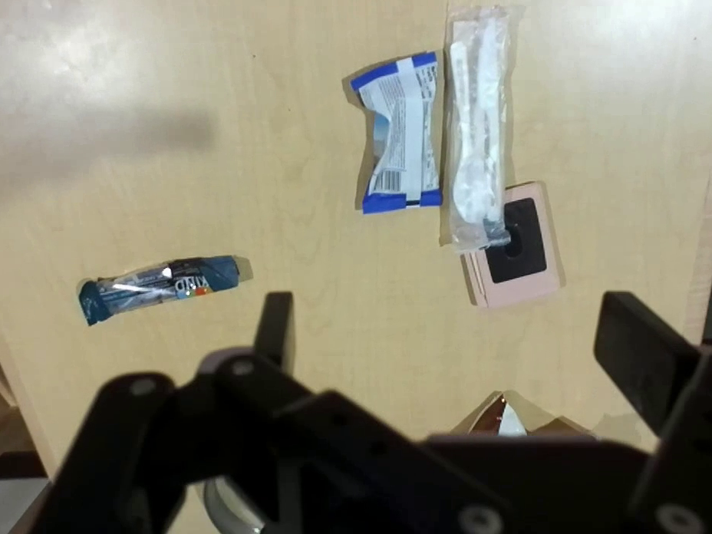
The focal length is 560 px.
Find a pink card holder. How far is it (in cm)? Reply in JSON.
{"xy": [537, 278], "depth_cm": 53.0}
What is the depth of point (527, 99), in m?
0.476
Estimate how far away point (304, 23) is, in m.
0.462
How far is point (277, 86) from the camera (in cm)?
48.4
